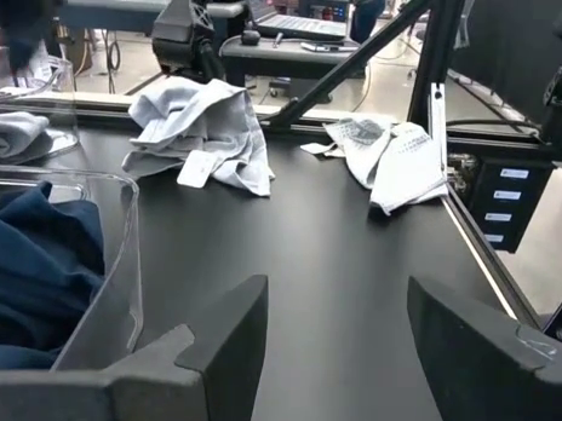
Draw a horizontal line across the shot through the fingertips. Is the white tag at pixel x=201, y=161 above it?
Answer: Yes.
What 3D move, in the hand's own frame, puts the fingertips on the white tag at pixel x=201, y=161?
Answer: Move the gripper 13.8 cm left, 4.0 cm down and 38.4 cm forward.
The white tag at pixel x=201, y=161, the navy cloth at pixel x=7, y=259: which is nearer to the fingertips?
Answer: Pretty sure it's the navy cloth.
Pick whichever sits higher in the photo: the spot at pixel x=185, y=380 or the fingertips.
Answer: The fingertips are higher in the photo.
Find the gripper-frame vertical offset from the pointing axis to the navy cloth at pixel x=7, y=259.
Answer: It's 2.8 cm down.
